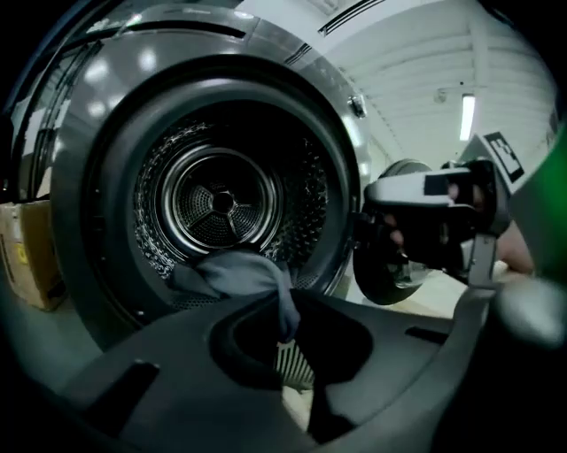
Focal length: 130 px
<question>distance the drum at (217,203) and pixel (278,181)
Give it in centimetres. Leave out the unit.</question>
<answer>30.6</answer>
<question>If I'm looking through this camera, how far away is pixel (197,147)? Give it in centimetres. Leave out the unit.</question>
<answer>43.0</answer>
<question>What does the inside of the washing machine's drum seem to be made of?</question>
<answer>Shiny metal</answer>
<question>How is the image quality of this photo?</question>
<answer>It is dim and slightly blurry, with wide-angle distortion and dark corners.</answer>
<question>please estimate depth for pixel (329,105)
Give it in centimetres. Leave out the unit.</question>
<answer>18.3</answer>
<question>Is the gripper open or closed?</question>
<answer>It's hard to tell</answer>
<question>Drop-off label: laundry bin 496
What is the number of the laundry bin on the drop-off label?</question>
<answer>496</answer>
